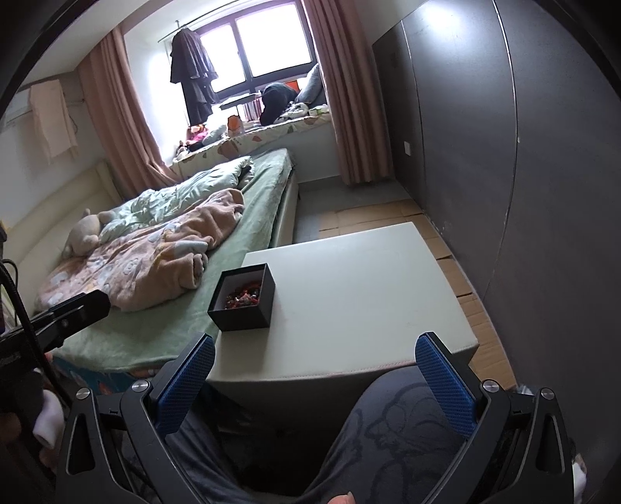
Operator: the depth at the box at pixel (243, 298)?
Robot: 0.417 m
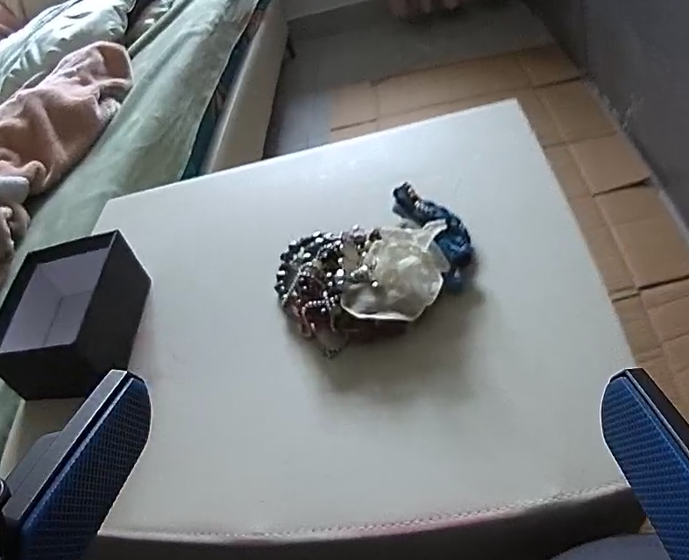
Operator: the depth at the surface at (174, 330)?
Robot: 0.388 m
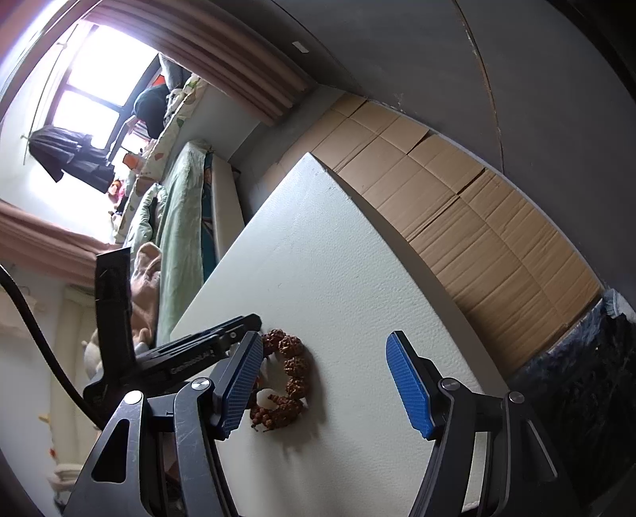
Operator: the depth at the surface at (423, 391)?
Robot: 0.074 m
